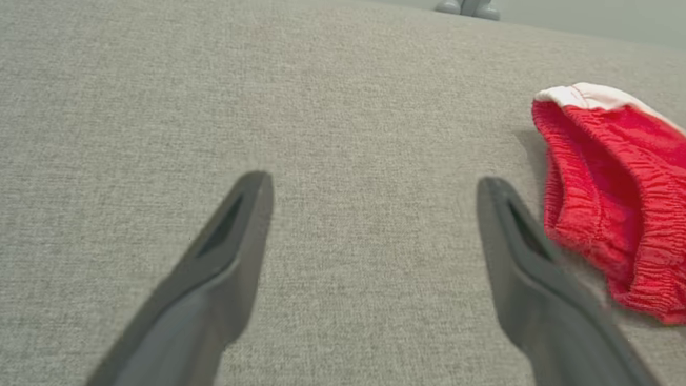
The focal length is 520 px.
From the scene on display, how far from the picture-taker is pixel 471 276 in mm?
216

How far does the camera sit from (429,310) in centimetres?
20.2

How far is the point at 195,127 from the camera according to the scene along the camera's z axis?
0.796 feet

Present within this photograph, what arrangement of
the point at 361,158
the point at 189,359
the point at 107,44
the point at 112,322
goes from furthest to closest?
1. the point at 107,44
2. the point at 361,158
3. the point at 112,322
4. the point at 189,359

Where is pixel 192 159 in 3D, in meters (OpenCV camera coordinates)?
(-0.067, -0.015, 0.230)

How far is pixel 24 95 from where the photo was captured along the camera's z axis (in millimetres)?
238

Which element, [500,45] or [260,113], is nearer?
[260,113]

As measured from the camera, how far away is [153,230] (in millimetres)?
202

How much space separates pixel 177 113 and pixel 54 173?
0.200 ft

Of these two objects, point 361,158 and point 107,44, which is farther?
point 107,44

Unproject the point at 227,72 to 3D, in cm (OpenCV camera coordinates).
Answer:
(-6.2, -6.6, 27.7)

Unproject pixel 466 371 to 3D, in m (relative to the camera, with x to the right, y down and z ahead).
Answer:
(0.046, 0.065, 0.190)

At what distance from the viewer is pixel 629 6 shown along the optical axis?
0.726m

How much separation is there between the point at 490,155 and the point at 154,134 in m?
0.168

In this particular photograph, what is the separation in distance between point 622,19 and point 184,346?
2.789 feet

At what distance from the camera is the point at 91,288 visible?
183mm

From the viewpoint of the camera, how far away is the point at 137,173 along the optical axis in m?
0.219

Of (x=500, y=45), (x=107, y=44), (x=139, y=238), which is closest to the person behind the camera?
(x=139, y=238)

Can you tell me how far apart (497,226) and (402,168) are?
16.1 cm

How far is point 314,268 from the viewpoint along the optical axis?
205 millimetres

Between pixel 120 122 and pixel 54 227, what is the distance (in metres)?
0.062

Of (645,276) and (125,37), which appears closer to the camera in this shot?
(645,276)
